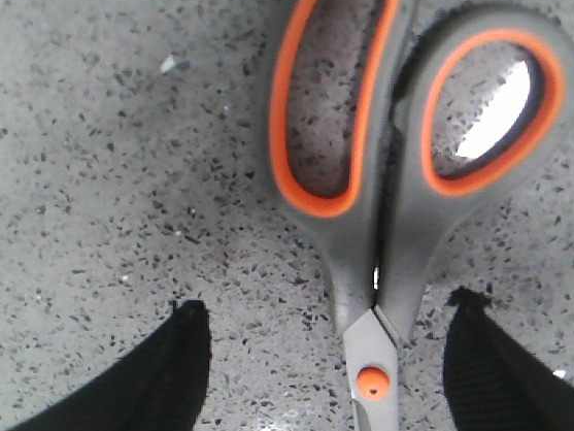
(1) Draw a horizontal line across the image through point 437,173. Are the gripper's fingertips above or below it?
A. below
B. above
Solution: A. below
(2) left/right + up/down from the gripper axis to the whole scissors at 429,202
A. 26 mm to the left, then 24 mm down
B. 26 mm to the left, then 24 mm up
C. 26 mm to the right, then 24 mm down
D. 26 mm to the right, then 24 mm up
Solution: D. 26 mm to the right, then 24 mm up
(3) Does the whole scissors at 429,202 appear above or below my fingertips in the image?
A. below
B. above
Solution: B. above
